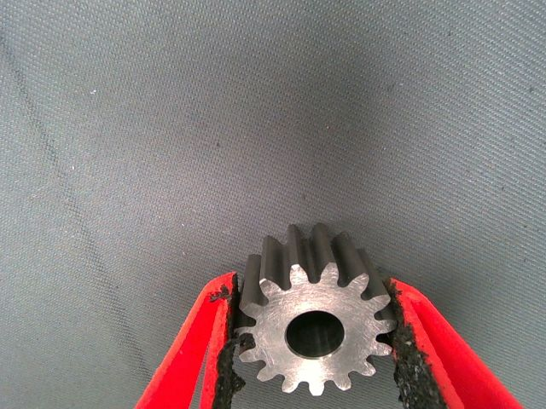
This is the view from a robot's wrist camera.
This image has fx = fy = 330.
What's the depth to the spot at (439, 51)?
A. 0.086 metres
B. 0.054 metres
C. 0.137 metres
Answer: A. 0.086 metres
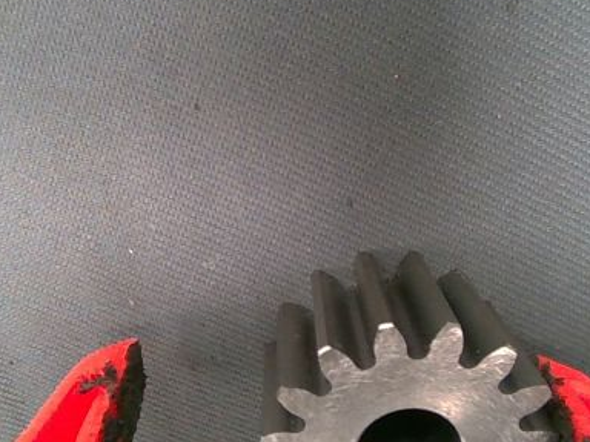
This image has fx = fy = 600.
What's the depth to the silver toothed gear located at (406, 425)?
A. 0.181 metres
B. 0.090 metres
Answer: B. 0.090 metres
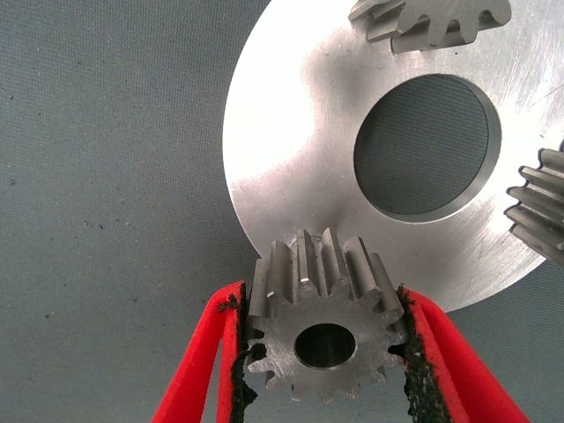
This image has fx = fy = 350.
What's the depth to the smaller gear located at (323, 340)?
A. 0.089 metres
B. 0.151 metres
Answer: A. 0.089 metres
